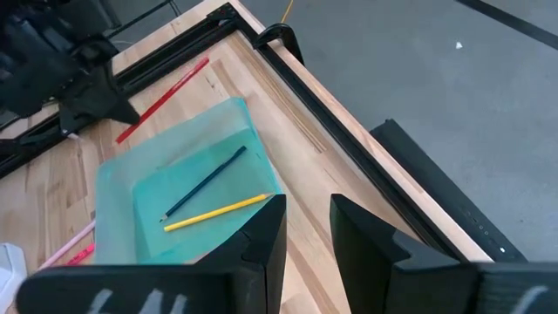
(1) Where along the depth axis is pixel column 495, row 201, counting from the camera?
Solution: 111.0 centimetres
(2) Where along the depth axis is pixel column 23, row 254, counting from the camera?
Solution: 47.9 centimetres
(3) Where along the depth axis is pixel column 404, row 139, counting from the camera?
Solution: 78.4 centimetres
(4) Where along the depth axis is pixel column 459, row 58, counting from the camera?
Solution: 148.0 centimetres
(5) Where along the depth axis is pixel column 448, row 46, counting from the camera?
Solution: 153.2 centimetres
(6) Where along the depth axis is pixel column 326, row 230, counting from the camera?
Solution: 36.4 centimetres
